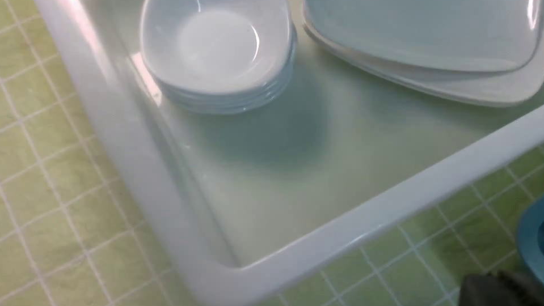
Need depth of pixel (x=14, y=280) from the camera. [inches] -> 17
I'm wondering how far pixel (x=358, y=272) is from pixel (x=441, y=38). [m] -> 0.23
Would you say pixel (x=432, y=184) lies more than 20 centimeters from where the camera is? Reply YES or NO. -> YES
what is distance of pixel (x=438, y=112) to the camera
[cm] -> 47
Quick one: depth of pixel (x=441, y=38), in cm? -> 48
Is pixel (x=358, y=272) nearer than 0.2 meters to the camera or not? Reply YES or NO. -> NO
